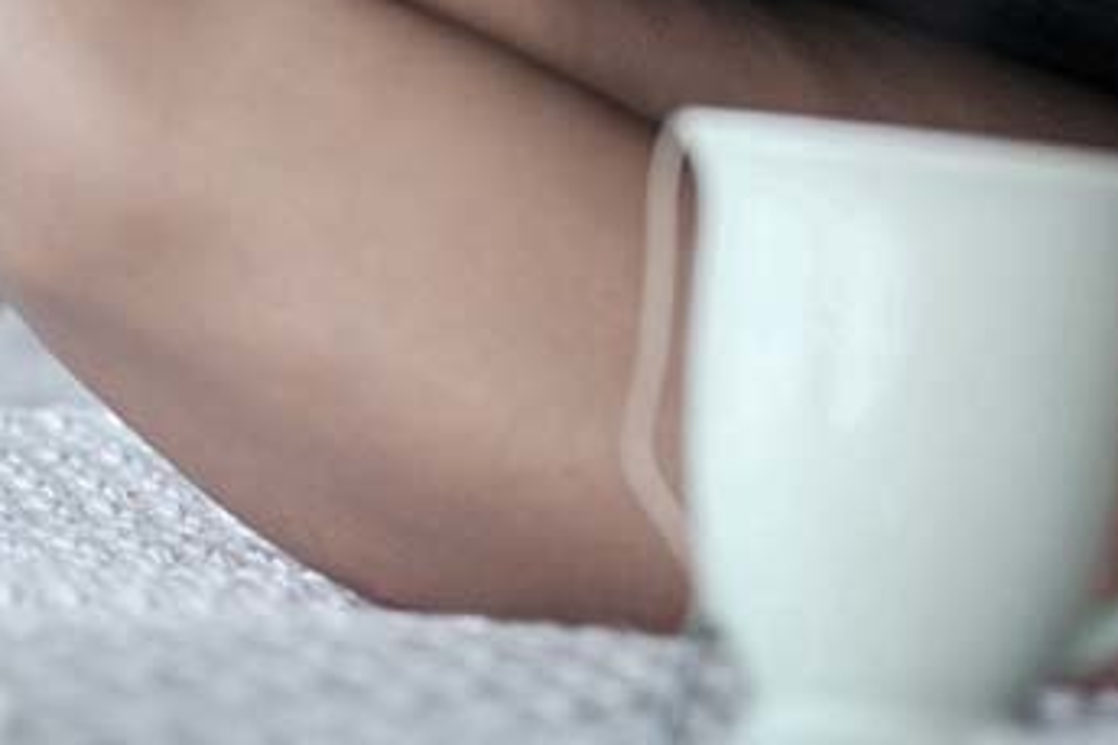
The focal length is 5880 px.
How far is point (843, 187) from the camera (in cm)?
94.3
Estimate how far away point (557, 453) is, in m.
1.13
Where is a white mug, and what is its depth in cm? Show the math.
Position in the image: (914, 418)
Edge pixels: (901, 131), (944, 743)
Size in the image = sqrt((944 - 901)^2 + (743 - 131)^2) = 614 px
True size ≈ 9.9 cm
Depth = focal length * true size / size in the image = 5880 * 9.9 / 614 = 94.8 cm
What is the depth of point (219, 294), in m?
1.14
